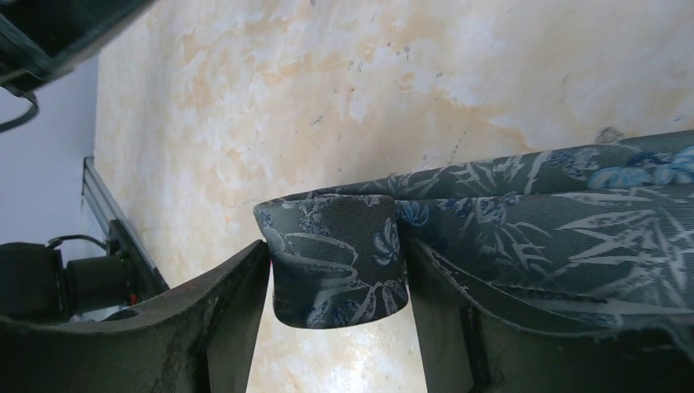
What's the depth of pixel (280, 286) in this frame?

12.7 centimeters

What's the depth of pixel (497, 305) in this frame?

8.2 centimeters

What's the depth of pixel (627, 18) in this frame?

10.6 centimeters

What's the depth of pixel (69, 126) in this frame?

58.2 centimeters

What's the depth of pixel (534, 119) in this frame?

12.6 centimeters

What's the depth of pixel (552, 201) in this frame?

11.2 centimeters

